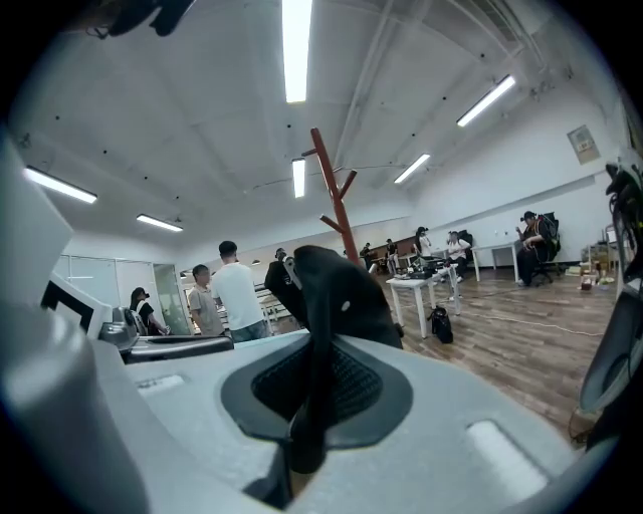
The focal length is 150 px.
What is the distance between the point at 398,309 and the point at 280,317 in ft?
10.420

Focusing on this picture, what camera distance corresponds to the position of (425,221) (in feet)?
14.024

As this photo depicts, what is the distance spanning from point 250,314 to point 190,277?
13.398ft

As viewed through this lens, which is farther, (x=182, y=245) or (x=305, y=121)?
(x=182, y=245)

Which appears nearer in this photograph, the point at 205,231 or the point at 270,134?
the point at 270,134

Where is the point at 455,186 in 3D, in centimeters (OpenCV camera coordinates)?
(344.1, -179.9, 294.2)

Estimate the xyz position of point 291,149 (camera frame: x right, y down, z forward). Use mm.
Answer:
(-590, -2094, 2576)

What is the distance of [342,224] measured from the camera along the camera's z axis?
0.430m

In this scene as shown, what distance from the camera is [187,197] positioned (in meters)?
2.856

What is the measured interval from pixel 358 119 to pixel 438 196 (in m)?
3.167

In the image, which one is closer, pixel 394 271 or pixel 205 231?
pixel 205 231

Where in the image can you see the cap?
(337, 292)

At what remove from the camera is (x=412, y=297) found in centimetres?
296.2

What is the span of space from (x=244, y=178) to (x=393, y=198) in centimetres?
435.9

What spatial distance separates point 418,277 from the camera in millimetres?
1660

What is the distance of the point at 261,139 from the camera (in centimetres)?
216.4

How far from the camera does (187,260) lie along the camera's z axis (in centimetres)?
357.6

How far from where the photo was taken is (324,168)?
1.449 feet
